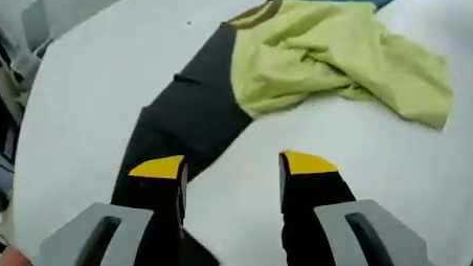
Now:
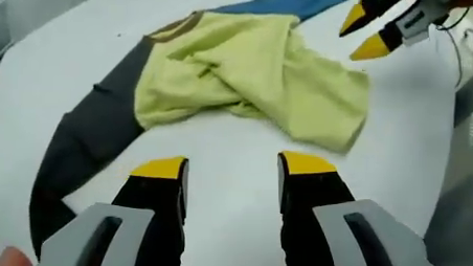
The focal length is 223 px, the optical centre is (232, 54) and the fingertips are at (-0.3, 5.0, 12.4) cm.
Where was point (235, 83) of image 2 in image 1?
[346, 66]
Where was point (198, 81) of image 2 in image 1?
[301, 66]
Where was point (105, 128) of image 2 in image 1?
[201, 120]
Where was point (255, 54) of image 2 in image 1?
[352, 39]
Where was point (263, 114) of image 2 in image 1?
[373, 96]
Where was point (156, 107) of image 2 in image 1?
[263, 95]
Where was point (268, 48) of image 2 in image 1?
[361, 33]
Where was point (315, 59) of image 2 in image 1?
[409, 42]
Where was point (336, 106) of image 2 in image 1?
[431, 86]
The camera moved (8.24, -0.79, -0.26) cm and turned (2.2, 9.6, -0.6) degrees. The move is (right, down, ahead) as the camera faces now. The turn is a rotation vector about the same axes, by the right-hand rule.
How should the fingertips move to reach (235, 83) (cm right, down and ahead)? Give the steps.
Same point in image 1: (346, 66)
Lens distortion: too large to triangulate
Estimated depth ≈ 24.2 cm
Right of the camera = (x - centre x) · depth / focal length = (235 - 232) · 24.2 / 223 = 0.3 cm
Down from the camera = (y - centre y) · depth / focal length = (83 - 54) · 24.2 / 223 = 3.1 cm
From the fingertips = (right, down, depth) - fingertips = (0.3, 3.1, 24.2) - (-0.3, 5.0, 12.4) = (0.6, -1.9, 11.8) cm
Between the fingers? no
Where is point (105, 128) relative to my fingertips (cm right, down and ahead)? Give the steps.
Same point in image 1: (201, 120)
Lens distortion: too large to triangulate
Estimated depth ≈ 23.3 cm
Right of the camera ≈ -15.9 cm
Down from the camera ≈ 9.2 cm
From the fingertips = (right, down, depth) - fingertips = (-15.9, 9.2, 23.3) - (-0.3, 5.0, 12.4) = (-15.6, 4.2, 10.9) cm
Between the fingers? no
